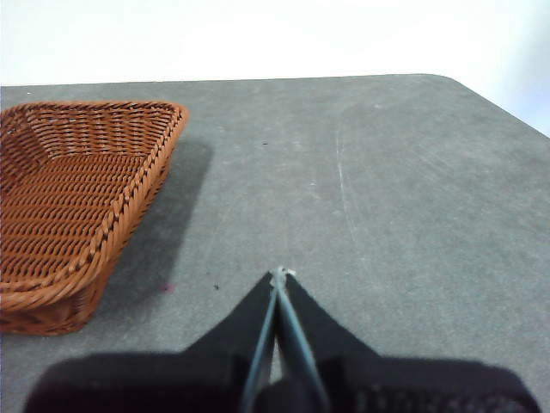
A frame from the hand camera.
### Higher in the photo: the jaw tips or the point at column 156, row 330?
The jaw tips

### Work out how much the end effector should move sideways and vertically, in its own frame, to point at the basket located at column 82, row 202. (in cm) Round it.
18 cm to the left, 5 cm down

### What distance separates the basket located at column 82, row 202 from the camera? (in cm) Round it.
36 cm

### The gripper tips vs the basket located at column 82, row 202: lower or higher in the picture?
Lower

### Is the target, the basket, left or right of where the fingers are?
Left

